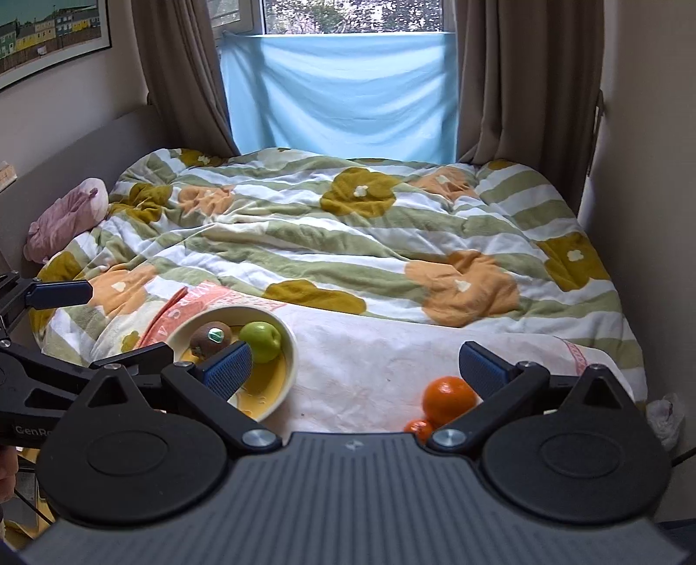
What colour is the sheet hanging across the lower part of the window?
The sheet across the window is light blue.

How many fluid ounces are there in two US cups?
16 fluid ounces

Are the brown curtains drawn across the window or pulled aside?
Pulled aside

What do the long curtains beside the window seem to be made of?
They seem to be made of a heavy woven fabric.

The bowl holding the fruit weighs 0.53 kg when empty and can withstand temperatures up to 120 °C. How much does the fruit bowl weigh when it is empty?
0.53 kg

Find out if point column 125, row 253 is farther than 40 centimetres from the camera
Answer yes or no.
yes

From where this photo was taken, how far away is the striped flowered quilt seen at column 348, row 226? In cm, please. Tell me briefly.
The depth is 93.7 centimetres.

